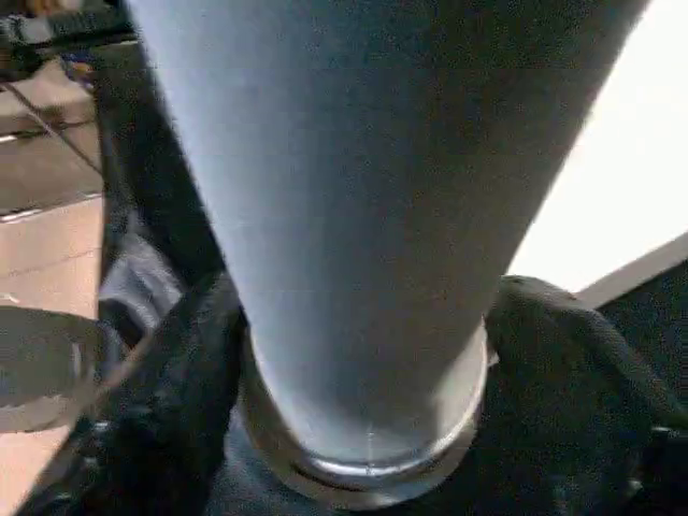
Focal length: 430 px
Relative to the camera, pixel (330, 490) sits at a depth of 91 mm.
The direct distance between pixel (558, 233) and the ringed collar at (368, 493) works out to 103 mm.
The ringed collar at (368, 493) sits 90 mm from the camera.
